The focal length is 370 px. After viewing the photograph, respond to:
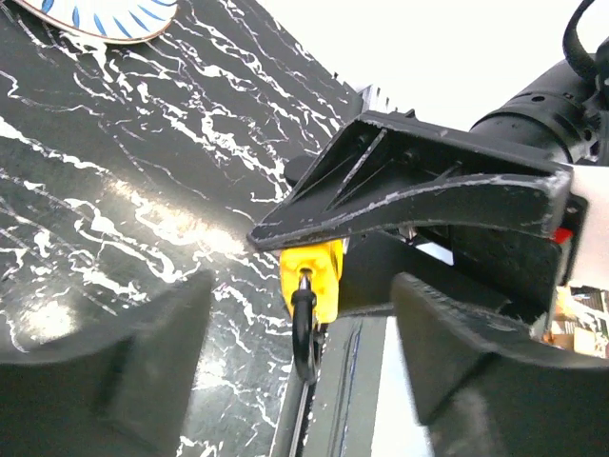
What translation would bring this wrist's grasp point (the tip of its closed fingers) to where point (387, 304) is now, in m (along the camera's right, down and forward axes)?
(0.043, 0.017, 0.038)

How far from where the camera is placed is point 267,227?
171 mm

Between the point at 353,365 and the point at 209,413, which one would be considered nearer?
the point at 209,413

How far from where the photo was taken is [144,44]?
41.5 centimetres

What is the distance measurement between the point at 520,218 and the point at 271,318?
354 millimetres

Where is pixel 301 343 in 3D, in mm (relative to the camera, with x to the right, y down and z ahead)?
(-2, 46, 153)

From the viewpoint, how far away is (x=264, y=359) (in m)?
0.422

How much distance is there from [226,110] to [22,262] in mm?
281

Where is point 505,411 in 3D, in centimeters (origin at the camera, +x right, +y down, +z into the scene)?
(3.6, 3.2, 6.5)

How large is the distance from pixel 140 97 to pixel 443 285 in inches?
14.43

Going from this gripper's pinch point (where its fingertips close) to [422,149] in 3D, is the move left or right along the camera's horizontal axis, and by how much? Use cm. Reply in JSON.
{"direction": "right", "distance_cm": 5.1}

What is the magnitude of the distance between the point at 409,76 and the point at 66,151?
1.971 feet

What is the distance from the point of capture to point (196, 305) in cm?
12.7

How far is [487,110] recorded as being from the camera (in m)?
0.744

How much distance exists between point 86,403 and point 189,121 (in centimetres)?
41.1

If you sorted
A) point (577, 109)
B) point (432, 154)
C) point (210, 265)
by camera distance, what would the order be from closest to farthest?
point (432, 154), point (577, 109), point (210, 265)

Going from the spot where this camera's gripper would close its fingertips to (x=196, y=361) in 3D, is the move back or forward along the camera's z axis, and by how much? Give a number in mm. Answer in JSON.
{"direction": "back", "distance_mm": 20}

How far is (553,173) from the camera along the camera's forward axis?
4.59 inches

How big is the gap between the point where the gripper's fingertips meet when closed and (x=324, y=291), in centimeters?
2.7

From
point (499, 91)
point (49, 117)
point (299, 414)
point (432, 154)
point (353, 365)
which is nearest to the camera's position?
point (432, 154)

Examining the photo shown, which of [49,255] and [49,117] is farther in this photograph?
[49,117]

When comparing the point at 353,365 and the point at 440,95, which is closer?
the point at 353,365

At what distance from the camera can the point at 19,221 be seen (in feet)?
0.982

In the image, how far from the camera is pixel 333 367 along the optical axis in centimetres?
48.5

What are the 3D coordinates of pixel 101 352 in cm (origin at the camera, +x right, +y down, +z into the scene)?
(-3.8, 2.3, 6.9)

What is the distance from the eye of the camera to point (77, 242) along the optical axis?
1.062 ft

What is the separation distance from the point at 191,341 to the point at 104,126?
0.322 meters
